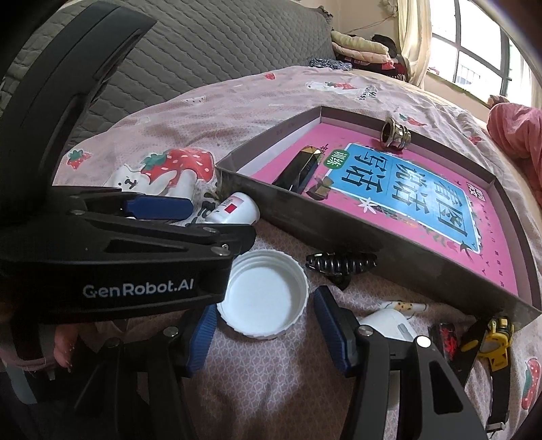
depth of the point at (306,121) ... 24.4 cm
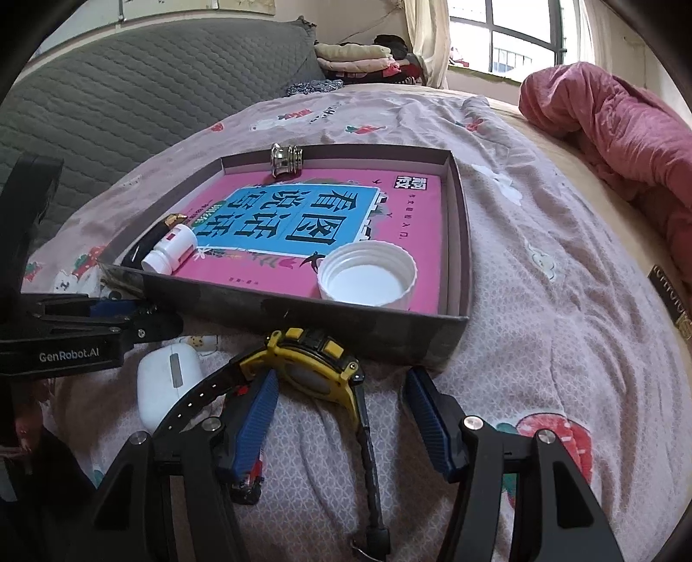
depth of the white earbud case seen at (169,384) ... 11.1 cm
